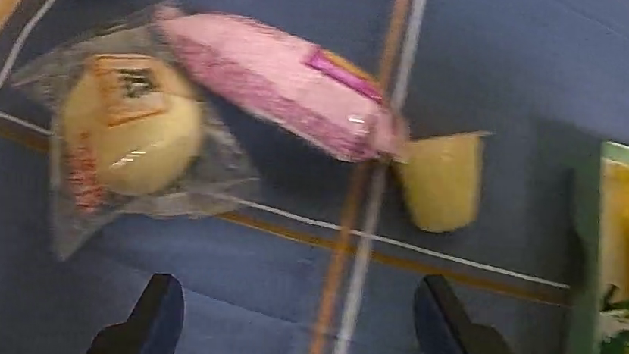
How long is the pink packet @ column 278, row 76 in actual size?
approximately 10.3 cm

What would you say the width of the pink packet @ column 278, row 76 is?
approximately 3.3 cm

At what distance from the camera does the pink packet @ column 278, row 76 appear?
approximately 16.4 cm

